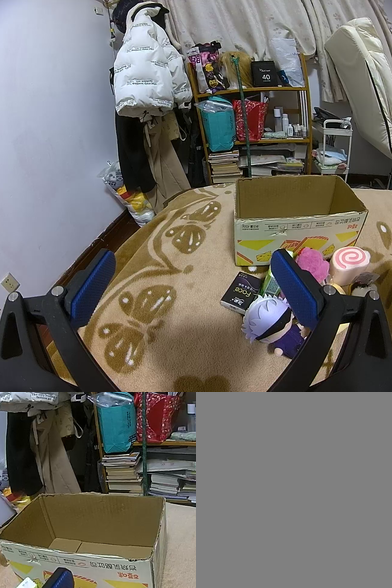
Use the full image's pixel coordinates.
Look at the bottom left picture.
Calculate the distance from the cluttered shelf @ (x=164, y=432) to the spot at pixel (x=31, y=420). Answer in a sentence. The 3D distance between the cluttered shelf @ (x=164, y=432) and the spot at pixel (x=31, y=420) comes to 68 cm.
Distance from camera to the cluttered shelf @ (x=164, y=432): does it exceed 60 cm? yes
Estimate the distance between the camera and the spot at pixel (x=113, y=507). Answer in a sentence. The spot at pixel (x=113, y=507) appears at a camera distance of 38 cm.
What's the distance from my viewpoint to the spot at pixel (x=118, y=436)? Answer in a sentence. Along the camera's viewing axis, the spot at pixel (x=118, y=436) is 108 cm out.
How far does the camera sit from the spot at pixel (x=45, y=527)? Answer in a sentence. In camera coordinates, the spot at pixel (x=45, y=527) has a depth of 44 cm.
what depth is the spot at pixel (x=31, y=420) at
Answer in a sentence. The distance from the camera to the spot at pixel (x=31, y=420) is 108 cm.
